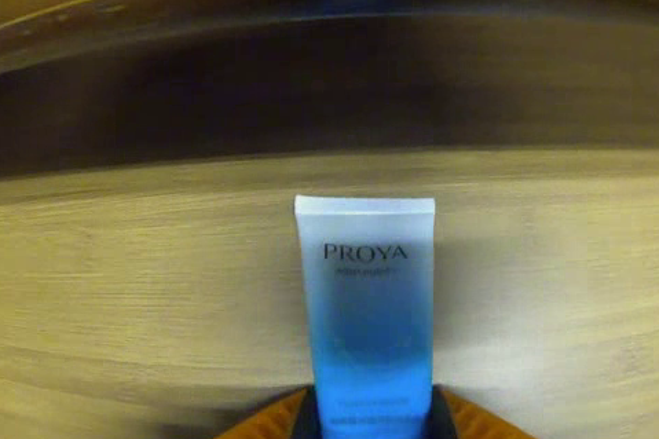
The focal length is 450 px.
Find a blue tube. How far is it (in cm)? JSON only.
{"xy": [363, 236], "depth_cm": 11.6}
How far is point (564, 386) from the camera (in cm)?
14.7
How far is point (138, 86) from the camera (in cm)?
17.8
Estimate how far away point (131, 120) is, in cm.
17.4
